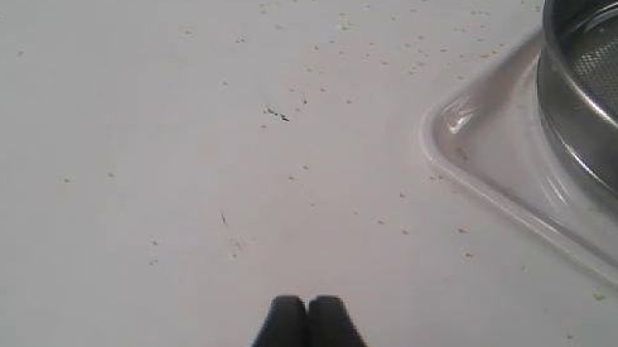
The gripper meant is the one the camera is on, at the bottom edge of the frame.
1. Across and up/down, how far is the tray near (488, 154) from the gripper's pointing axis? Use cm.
right by 8.9 cm / down by 2.1 cm
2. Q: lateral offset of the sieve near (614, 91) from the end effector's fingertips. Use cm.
right by 15.6 cm
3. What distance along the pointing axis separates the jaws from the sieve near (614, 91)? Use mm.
205 mm
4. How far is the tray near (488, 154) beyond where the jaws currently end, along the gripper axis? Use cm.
17.8 cm
